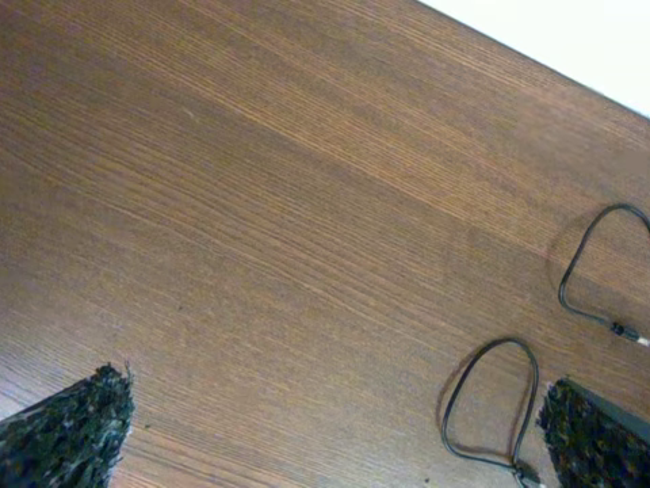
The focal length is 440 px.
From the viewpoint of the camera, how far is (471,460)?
0.348m

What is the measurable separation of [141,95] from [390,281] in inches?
9.54

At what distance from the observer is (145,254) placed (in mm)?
341

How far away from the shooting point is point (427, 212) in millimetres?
354

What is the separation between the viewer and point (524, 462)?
350mm

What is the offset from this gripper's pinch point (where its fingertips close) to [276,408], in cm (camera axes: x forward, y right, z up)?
(24.7, -4.0, -9.3)

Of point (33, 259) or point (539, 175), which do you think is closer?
point (33, 259)

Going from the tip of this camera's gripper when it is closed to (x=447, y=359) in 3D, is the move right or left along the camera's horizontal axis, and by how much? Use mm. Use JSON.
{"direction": "right", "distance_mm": 96}

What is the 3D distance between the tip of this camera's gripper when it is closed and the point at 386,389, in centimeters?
26.8

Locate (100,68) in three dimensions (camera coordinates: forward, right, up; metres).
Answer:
(0.345, -0.172, 0.135)

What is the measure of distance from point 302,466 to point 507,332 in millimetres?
195

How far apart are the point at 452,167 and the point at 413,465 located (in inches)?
9.52

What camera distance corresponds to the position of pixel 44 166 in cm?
34.0

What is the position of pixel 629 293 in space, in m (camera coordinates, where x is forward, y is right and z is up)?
(0.360, 0.259, -0.042)

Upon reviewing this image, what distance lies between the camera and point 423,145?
0.356 metres

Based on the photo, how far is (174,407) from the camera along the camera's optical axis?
0.338 m

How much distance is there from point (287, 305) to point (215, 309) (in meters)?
0.055

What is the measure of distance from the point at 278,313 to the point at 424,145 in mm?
179

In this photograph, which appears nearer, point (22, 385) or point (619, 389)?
point (22, 385)

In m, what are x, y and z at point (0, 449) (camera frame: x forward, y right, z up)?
(0.063, -0.045, -0.029)

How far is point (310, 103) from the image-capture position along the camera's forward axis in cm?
35.2

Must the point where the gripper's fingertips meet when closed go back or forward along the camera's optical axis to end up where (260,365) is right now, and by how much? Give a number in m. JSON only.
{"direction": "forward", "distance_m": 0.247}

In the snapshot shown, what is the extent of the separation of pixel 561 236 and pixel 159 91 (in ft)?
1.135

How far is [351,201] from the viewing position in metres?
0.351
